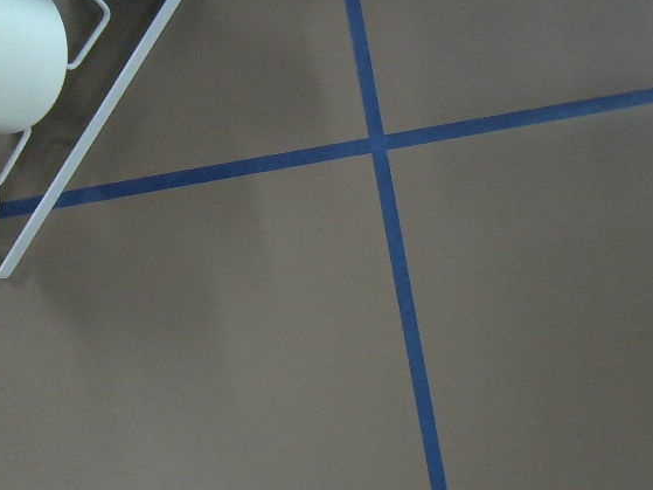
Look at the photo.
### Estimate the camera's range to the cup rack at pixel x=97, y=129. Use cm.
34.0 cm.

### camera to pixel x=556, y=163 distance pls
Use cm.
34.8 cm.

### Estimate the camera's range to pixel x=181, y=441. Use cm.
33.6 cm.

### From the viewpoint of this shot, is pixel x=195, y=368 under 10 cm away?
No.

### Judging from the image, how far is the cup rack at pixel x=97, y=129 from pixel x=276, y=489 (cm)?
25.1 cm.

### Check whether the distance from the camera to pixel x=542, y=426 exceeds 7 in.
Yes.

